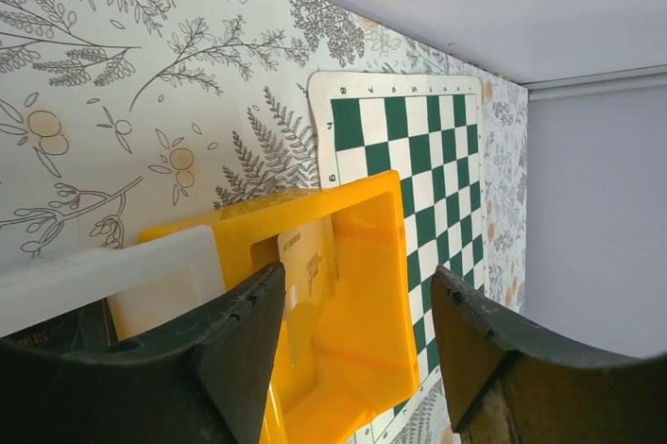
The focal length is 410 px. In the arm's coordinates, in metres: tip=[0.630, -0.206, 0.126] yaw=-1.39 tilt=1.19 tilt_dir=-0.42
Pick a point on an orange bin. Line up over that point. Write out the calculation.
Orange bin: pixel (346, 356)
Spot straight below the gripper: (192, 256)
Offset right in the picture ≈ 0.092 m
Offset up in the picture ≈ -0.071 m
Picture right, in the arm's axes = (cos(yaw), sin(yaw)) = (cos(-1.39), sin(-1.39)) = (0.180, -0.984)
Picture up, in the arm's axes = (-sin(yaw), cos(yaw)) = (0.984, 0.180)
Move = offset right × picture right + offset up × picture up = 0.092 × (0.180, -0.984) + (-0.071) × (0.984, 0.180) = (-0.053, -0.103) m
Target = tip + move = (0.630, -0.206) + (-0.053, -0.103) = (0.577, -0.309) m
Distance to move = √((-0.053)² + (-0.103)²) = 0.116 m
Lined up already (within 0.02 m)? 0.116 ≥ 0.02, so no
